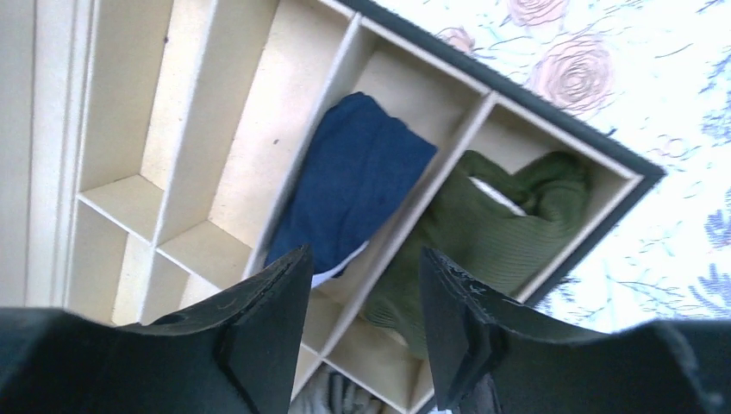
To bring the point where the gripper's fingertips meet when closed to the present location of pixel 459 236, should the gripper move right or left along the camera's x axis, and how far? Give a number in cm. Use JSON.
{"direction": "right", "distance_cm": 4.0}

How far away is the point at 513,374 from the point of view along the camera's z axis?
56mm

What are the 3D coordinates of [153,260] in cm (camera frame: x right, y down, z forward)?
(-12.8, 3.0, 22.0)

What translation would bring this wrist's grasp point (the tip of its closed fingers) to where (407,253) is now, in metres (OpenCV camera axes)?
(0.020, 0.000, 0.020)

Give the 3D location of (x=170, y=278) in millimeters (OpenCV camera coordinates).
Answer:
(-136, 46, 254)

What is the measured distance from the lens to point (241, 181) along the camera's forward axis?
0.233 meters

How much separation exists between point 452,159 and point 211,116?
0.127m

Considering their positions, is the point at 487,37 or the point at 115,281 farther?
the point at 115,281

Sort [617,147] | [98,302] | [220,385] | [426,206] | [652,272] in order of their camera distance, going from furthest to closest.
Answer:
[98,302] → [652,272] → [426,206] → [617,147] → [220,385]

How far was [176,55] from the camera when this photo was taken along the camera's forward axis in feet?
0.710

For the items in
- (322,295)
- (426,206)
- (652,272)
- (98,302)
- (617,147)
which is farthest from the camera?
(98,302)

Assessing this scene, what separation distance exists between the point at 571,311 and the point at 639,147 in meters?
0.093

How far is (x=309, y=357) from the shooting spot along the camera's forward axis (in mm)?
216

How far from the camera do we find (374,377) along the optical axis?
21.1cm

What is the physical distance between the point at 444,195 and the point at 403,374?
12.5cm

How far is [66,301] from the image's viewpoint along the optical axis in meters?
0.261

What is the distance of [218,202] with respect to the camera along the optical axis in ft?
0.804

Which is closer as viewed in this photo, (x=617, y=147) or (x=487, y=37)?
(x=617, y=147)

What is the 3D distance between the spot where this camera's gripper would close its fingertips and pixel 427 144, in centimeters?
5.2

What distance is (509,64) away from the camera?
0.170 meters

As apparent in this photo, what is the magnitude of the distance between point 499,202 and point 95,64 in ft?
0.674

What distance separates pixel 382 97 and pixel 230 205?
0.124 m

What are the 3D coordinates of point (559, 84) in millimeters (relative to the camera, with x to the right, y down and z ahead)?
(87, -58, 167)

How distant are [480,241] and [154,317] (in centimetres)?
24.2

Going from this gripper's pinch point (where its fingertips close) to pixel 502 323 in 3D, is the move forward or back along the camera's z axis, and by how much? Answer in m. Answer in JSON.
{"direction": "back", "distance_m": 0.075}

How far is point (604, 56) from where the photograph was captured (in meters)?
0.158

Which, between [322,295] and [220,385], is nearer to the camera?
[220,385]
